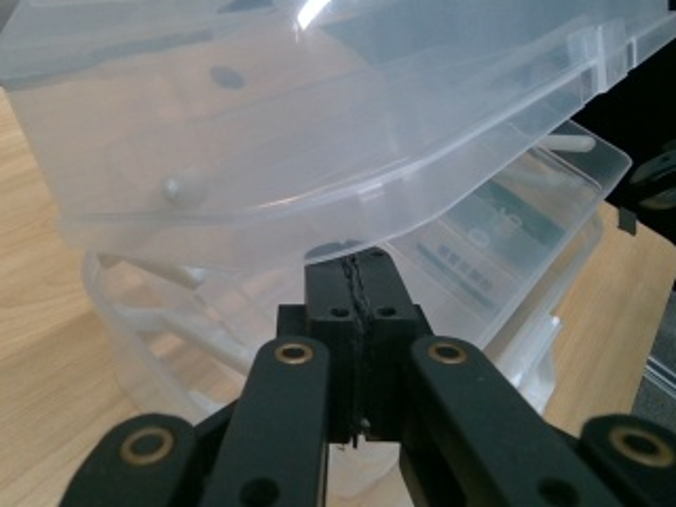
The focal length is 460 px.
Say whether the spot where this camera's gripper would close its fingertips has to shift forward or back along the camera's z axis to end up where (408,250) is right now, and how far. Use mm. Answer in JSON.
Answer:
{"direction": "forward", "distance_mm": 248}

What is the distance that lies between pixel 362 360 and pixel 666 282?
52.0 cm

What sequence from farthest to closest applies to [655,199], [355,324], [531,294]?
[531,294] → [655,199] → [355,324]

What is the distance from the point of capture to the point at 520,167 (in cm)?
36.4

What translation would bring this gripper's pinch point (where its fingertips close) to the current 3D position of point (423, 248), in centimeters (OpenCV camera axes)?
(6.4, -1.2, 24.0)

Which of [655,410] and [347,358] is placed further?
[655,410]

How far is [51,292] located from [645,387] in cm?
130.5

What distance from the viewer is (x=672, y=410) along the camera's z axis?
1146 mm

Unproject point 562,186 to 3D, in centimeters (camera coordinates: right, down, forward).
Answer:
(16.5, -4.9, 35.5)

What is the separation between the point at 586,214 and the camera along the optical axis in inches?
13.24

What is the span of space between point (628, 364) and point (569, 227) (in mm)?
145

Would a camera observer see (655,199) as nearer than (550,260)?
Yes

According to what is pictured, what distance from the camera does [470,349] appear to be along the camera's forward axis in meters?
0.075

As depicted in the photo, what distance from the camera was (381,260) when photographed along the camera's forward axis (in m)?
0.104

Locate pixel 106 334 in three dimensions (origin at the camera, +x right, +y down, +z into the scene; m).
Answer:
(-0.153, 0.054, 0.289)

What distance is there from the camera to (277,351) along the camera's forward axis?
74 millimetres

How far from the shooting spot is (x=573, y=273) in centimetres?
30.4

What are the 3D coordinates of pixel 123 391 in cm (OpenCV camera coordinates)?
(-13.1, 8.5, 26.9)

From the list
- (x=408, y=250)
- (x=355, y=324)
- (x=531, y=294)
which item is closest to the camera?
(x=355, y=324)

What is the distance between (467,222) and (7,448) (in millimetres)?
323

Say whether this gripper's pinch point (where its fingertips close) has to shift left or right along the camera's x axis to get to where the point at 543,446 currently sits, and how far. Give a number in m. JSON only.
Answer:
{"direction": "right", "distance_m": 0.025}

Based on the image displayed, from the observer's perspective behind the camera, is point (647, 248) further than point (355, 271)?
Yes

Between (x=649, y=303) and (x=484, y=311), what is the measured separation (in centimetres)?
22.8

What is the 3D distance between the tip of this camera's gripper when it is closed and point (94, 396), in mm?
222

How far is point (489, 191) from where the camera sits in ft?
1.220

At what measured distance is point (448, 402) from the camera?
0.206 ft
